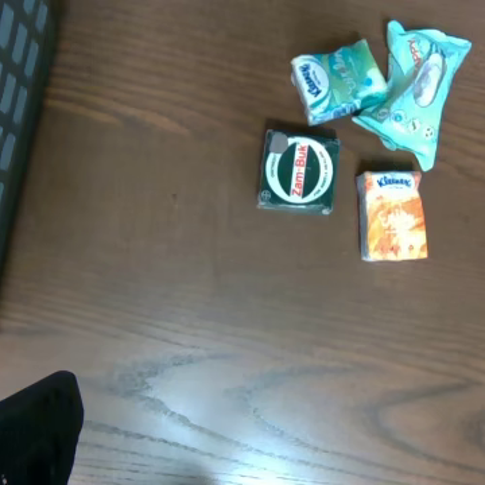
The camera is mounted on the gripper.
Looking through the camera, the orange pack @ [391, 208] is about 0.36 m away.
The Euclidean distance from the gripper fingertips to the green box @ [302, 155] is 0.29 m.
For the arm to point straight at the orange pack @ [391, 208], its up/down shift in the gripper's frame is 0.06 m down.
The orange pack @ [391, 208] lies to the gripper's right.
